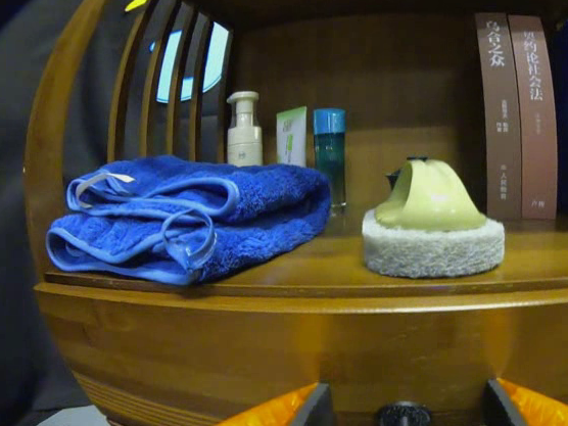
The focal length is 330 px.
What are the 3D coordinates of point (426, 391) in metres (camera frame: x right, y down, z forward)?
(0.052, 0.083, 0.107)

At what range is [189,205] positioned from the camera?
0.186 m

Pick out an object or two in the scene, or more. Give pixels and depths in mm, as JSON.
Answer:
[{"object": "folded blue towel", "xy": [189, 217], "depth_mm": 165}, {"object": "small box", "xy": [292, 136], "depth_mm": 400}, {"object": "pale yellow handle", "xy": [432, 220], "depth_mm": 135}, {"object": "white pump bottle", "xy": [244, 130], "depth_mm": 407}, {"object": "blue-capped bottle", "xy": [330, 152], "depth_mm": 379}]

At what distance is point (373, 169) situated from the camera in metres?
0.466

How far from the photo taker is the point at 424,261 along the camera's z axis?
0.130m

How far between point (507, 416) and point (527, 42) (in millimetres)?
375

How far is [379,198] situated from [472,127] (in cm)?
18.3

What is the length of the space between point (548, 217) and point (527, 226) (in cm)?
6.2

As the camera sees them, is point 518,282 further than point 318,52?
No

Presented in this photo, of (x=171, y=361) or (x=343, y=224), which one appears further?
(x=343, y=224)

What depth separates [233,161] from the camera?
407 millimetres

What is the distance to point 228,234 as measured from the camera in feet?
0.557

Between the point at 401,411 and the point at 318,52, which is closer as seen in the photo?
the point at 401,411

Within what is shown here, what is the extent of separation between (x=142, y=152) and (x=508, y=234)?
0.360m

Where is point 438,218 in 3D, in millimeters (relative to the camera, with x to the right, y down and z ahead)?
(67, 2, 134)

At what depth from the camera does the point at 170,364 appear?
0.149 m

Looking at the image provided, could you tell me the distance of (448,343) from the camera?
0.337 ft

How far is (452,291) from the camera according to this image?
11.4cm
